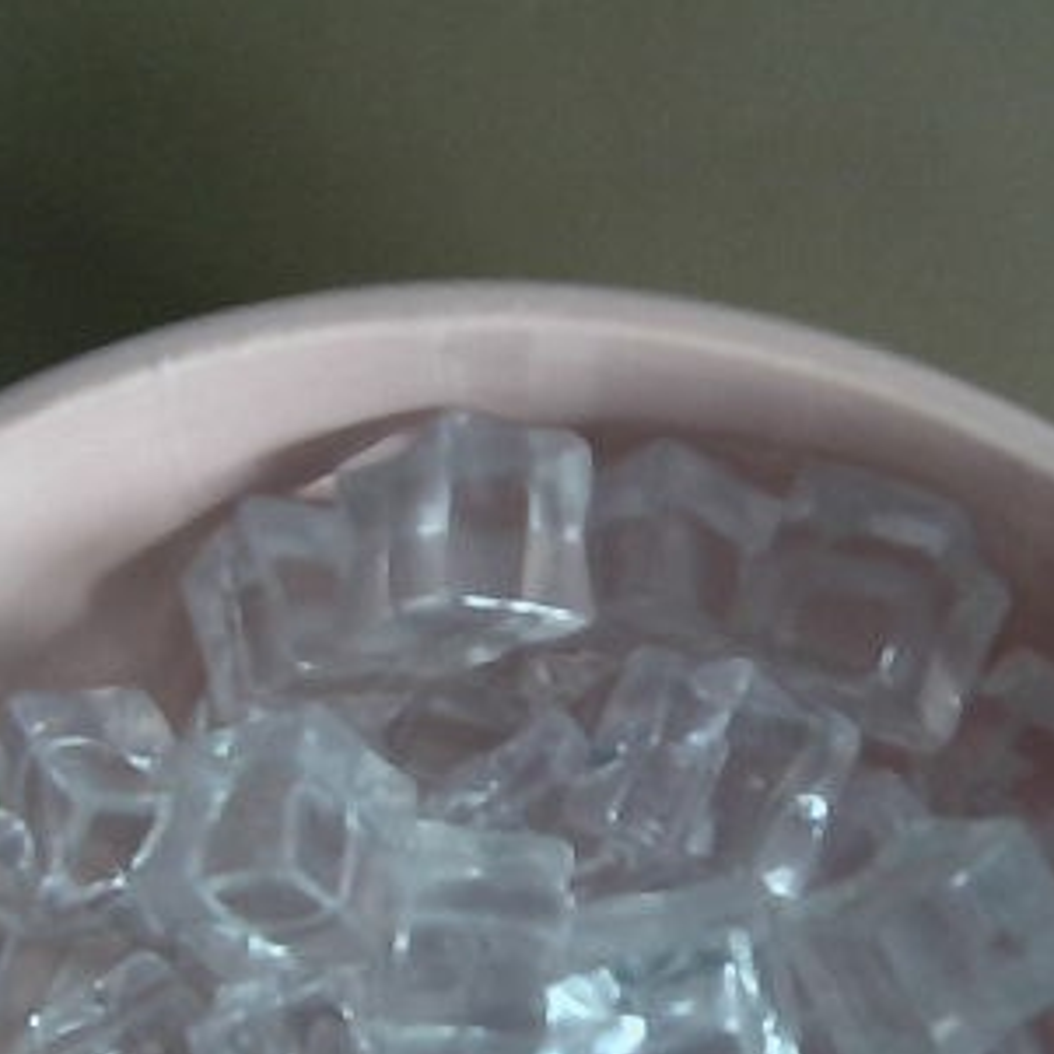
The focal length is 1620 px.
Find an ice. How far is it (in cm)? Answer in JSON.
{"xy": [467, 516], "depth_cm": 17.3}
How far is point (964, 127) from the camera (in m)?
0.220
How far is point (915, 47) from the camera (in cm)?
21.9
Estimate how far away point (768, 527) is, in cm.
17.4
